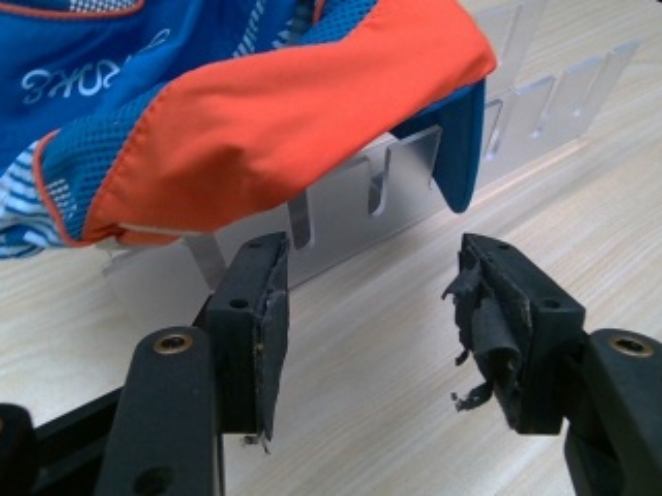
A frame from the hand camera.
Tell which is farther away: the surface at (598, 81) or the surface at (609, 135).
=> surface at (609, 135)
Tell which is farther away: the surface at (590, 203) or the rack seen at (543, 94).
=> surface at (590, 203)
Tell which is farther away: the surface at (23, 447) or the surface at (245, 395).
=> surface at (245, 395)
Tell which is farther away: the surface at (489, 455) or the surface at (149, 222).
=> surface at (489, 455)
